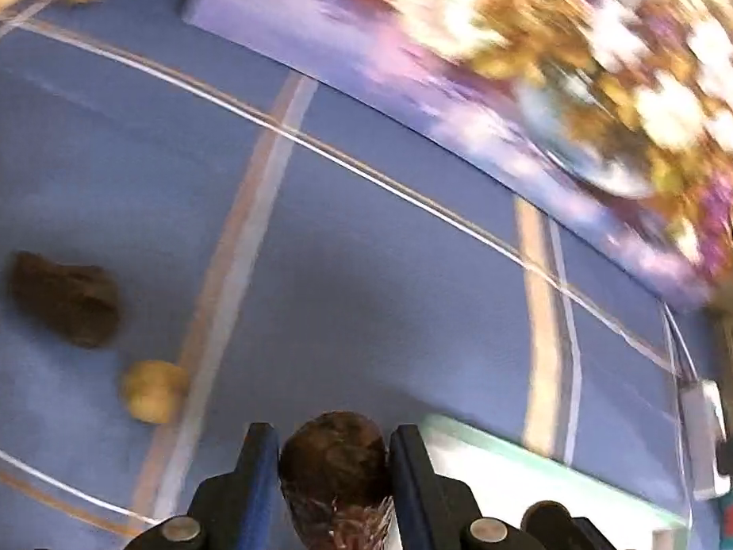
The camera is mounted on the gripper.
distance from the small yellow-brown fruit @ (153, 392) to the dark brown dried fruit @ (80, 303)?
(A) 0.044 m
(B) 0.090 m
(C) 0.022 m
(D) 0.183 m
(A) 0.044 m

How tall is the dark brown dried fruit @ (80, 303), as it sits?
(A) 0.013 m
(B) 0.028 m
(B) 0.028 m

